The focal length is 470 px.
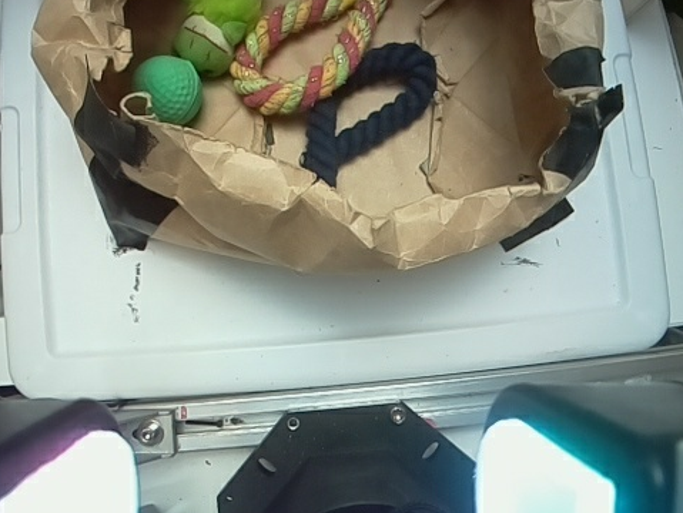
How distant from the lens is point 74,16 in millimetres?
186

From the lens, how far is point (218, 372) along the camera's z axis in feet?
0.899

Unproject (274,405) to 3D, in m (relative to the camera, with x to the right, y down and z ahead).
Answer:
(-0.039, 0.088, 0.274)

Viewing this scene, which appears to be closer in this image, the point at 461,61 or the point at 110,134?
the point at 110,134

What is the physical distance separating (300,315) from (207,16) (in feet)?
0.591

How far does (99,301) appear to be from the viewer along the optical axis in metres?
0.274

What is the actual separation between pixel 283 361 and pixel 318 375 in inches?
0.89

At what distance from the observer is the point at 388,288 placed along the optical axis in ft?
0.929

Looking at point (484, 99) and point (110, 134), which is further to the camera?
point (484, 99)

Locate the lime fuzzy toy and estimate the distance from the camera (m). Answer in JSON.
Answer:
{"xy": [216, 14], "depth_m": 0.257}

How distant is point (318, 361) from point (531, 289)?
13.3 cm

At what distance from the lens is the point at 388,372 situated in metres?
0.279

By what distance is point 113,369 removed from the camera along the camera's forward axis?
270mm

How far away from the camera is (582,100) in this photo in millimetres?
202

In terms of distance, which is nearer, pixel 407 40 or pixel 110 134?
pixel 110 134

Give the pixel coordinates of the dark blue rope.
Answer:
(368, 110)

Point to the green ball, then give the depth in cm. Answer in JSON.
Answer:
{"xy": [168, 90], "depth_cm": 25.2}

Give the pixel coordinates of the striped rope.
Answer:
(314,49)

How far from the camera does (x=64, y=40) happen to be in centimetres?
18.9

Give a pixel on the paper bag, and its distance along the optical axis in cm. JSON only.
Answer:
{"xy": [284, 220], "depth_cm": 18.3}

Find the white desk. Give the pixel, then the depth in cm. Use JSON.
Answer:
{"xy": [328, 321], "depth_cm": 28.0}

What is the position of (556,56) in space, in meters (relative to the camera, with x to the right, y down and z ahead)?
(0.094, -0.087, 0.209)

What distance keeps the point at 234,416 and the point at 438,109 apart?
22.3 cm
